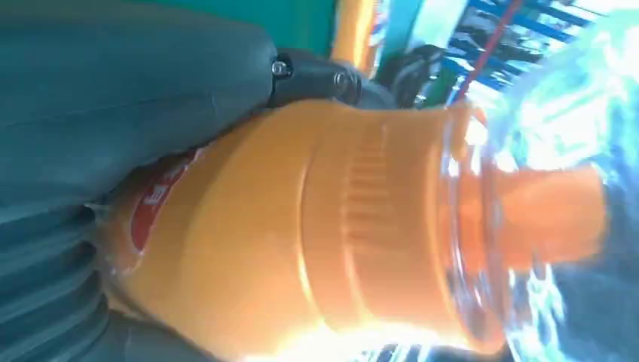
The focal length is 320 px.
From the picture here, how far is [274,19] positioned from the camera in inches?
14.29
